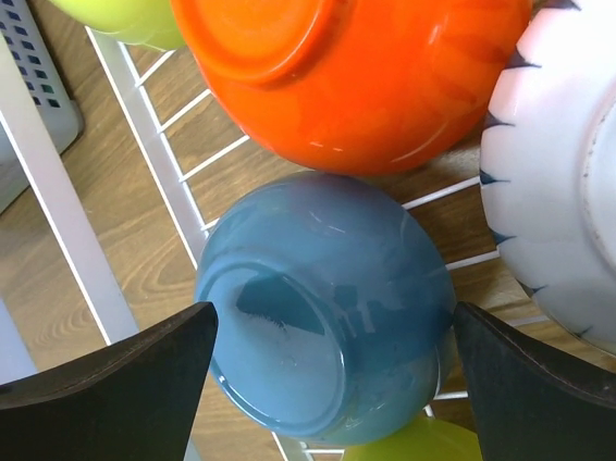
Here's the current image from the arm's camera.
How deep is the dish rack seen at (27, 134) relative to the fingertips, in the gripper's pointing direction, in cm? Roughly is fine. About 6 centimetres
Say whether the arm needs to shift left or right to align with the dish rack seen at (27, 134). Left
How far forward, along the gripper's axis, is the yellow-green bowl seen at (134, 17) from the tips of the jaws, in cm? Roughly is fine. About 10 centimetres
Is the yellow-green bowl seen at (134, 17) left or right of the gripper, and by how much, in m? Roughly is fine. Left 0.08 metres
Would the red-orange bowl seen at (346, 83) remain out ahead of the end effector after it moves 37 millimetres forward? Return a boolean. False
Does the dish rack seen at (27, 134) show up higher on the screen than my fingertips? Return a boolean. True
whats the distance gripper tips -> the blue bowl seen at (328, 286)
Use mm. About 18 millimetres
